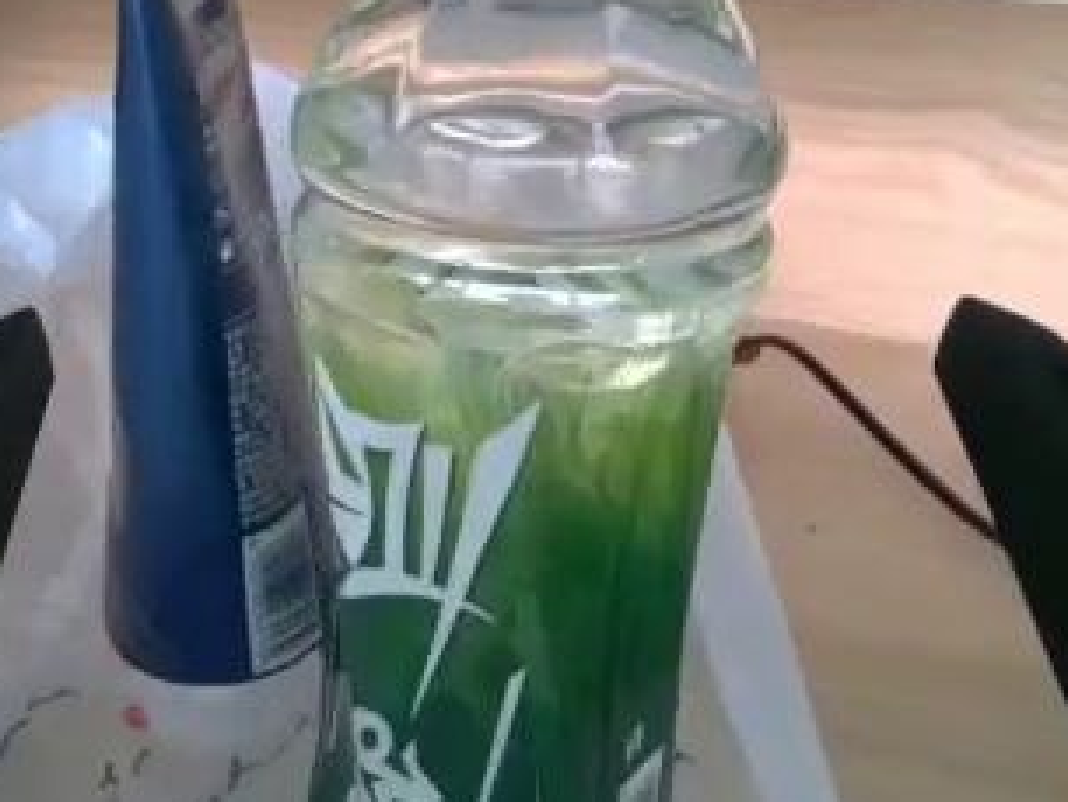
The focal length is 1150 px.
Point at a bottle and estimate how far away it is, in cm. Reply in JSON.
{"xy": [537, 120], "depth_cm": 14.4}
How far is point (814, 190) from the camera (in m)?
0.502
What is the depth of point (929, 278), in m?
0.500
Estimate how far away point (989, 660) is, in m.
0.337
